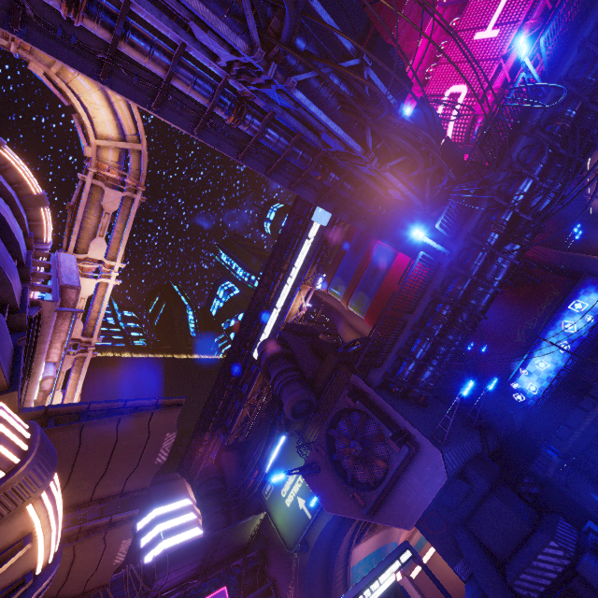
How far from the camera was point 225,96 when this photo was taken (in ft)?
34.8

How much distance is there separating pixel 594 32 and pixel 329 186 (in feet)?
40.9

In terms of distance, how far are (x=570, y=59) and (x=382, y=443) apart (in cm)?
1839

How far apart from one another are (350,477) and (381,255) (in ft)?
102

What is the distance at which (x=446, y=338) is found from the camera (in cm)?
1595

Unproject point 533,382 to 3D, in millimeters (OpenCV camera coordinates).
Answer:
(20916, 7473, 26719)

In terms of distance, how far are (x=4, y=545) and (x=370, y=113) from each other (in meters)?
11.9

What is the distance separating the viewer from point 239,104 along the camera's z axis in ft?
35.8

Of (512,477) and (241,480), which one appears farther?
(241,480)

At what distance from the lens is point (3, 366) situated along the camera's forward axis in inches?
215

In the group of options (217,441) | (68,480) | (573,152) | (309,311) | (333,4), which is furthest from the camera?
(309,311)

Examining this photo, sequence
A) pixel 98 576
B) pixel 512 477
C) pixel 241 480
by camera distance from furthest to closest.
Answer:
pixel 241 480, pixel 512 477, pixel 98 576

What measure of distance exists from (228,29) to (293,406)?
21.2 m

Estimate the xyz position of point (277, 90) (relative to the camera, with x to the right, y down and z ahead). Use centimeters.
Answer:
(-62, -618, 885)

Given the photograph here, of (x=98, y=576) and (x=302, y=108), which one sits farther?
(x=98, y=576)

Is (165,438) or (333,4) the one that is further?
(333,4)

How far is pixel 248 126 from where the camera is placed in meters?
11.6

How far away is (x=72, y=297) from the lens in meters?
11.1

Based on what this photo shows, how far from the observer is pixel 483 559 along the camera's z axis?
47.9 feet

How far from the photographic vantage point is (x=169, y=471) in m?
78.7

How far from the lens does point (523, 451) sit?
18.7 m

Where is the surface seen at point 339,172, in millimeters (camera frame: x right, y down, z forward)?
(2076, -6467, 15273)

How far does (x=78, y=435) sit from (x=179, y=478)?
5705 centimetres
